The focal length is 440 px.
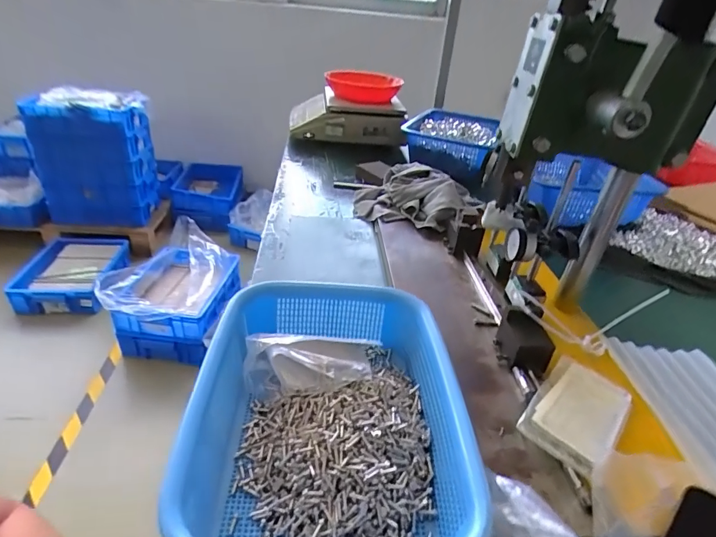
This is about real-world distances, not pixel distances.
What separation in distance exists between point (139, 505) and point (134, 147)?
1570 mm

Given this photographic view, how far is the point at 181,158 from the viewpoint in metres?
2.62

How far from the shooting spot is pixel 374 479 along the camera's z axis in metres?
0.33

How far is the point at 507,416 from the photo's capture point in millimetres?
414

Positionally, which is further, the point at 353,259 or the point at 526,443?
the point at 353,259

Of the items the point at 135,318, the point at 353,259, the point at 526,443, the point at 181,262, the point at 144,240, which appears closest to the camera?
the point at 526,443

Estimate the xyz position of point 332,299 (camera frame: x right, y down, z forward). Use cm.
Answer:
(-2.8, 3.4, 48.4)

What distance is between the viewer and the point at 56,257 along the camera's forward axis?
201.0 centimetres

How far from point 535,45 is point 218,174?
2424 mm

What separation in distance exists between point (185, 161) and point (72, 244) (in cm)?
83.9

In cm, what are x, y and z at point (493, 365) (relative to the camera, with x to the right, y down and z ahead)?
(14.6, 10.5, 47.7)

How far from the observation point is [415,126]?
1033 millimetres

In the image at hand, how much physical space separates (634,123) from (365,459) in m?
0.34

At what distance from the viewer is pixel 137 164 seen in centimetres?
210.8

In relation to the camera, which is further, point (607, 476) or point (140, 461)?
point (140, 461)

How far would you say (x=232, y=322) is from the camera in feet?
1.41

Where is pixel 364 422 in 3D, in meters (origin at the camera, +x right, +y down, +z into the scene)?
(0.006, 0.127, 0.364)

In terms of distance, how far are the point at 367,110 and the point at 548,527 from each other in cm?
103.5

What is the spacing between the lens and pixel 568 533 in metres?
0.26

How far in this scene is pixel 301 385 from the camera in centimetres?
40.2

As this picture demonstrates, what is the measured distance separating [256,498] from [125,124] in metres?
2.19

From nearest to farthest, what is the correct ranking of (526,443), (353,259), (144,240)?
(526,443)
(353,259)
(144,240)
